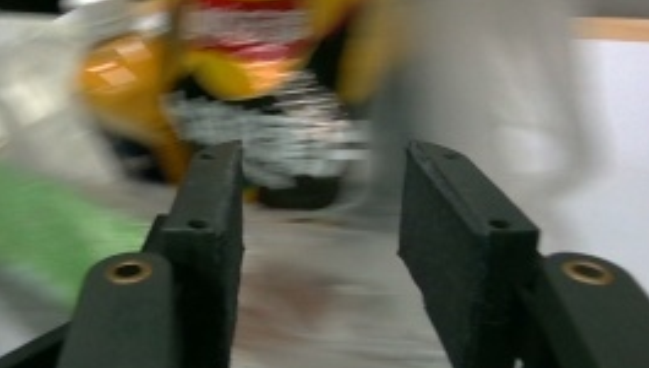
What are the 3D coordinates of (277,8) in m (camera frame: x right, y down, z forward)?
(-0.017, -0.064, 0.189)

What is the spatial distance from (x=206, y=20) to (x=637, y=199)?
0.264 metres

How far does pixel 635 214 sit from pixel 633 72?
0.168 metres

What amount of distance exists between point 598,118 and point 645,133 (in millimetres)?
30

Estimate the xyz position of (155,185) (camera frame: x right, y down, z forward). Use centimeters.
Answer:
(-9.2, 0.1, 28.5)

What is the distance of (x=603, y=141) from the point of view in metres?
0.366

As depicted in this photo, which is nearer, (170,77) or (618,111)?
(170,77)

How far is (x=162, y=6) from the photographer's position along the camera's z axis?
22.4 centimetres

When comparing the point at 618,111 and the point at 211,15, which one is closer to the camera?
the point at 211,15

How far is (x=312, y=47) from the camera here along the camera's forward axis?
0.626 feet

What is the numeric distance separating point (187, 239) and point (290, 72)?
0.136m

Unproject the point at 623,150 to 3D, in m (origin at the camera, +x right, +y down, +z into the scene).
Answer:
(0.190, -0.022, 0.355)

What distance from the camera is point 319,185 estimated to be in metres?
0.213

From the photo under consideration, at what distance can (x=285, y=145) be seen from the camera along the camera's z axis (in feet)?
0.693

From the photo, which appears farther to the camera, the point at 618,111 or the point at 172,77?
the point at 618,111

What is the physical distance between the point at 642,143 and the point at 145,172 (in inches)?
12.24

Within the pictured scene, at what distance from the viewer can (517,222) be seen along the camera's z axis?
0.075 m

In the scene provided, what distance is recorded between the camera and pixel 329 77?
19.3cm

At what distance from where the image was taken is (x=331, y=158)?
0.673ft

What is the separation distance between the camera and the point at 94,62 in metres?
0.249

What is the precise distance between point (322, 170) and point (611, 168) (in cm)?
22.4
